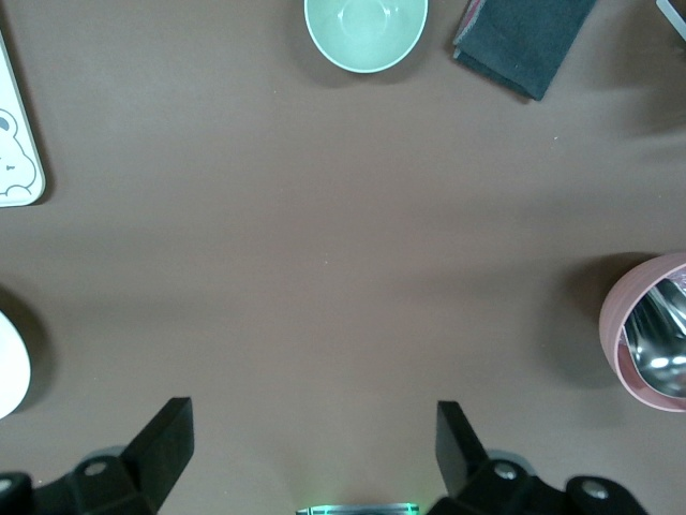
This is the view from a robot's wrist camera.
Question: In terms of distance from the camera, does the surface at column 134, row 72 exceed the surface at column 306, row 334? Write 1 for yes and 0 for no.
Answer: 0

Question: Report the depth value at the surface at column 449, row 364. Report lengths in millimetres. Number only.
Answer: 580

Question: Can you tell how far the surface at column 87, row 132 is from the camera? Report lengths in millimetres. Number only.
Answer: 487

Question: Please identify which of the surface at column 384, row 254 and the surface at column 343, row 18 is nearest the camera.
Answer: surface at column 343, row 18

Question: Tell me the distance from the viewpoint to the surface at column 9, row 172. Report lengths in millimetres. Number only.
Answer: 497

Question: Distance from the surface at column 384, row 254 to the surface at column 87, row 132? Report lengths in millimetres. Number only.
Answer: 387

